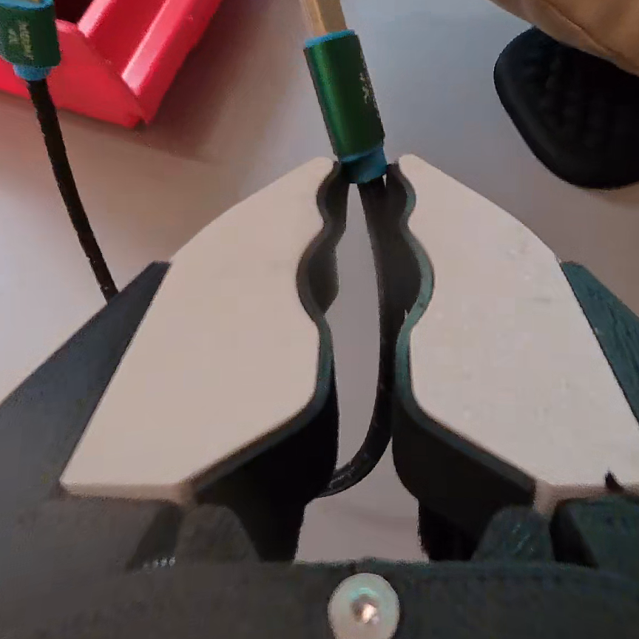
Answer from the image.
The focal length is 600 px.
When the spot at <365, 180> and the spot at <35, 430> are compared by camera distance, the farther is the spot at <365, 180>.
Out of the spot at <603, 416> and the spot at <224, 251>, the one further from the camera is the spot at <224, 251>.
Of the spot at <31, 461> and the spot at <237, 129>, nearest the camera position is the spot at <31, 461>.
